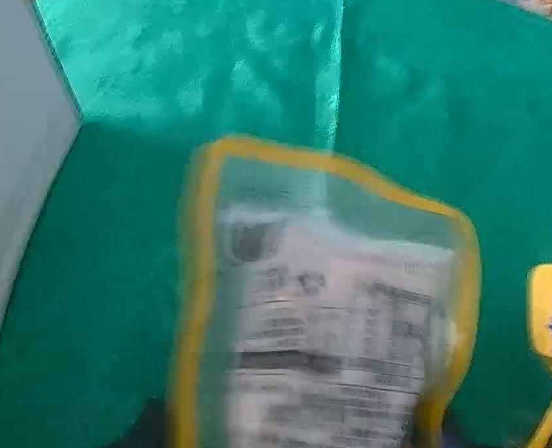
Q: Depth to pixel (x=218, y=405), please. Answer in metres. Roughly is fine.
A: 0.10
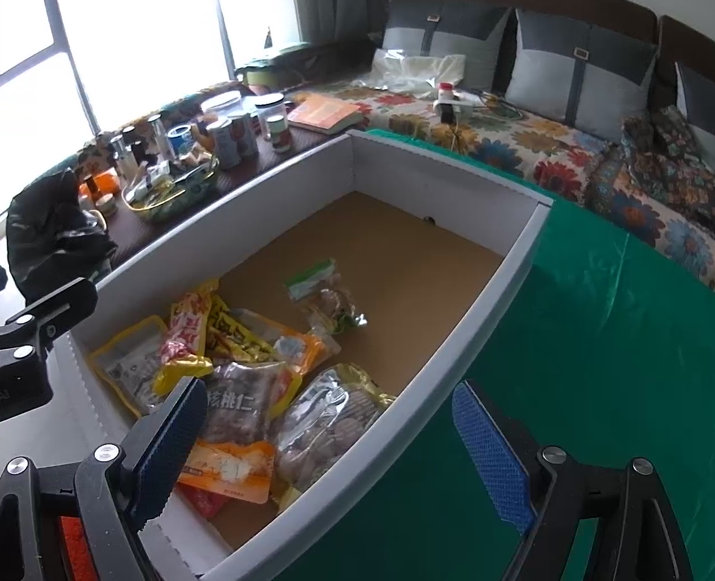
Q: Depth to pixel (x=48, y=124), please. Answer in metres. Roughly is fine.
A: 1.59
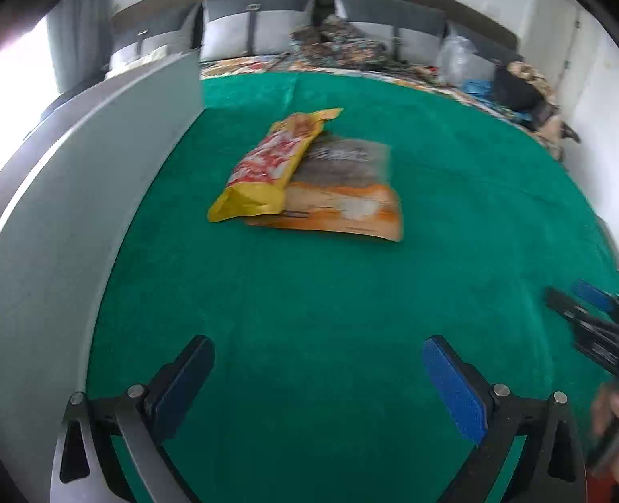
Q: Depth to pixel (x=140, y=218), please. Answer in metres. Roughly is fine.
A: 0.18
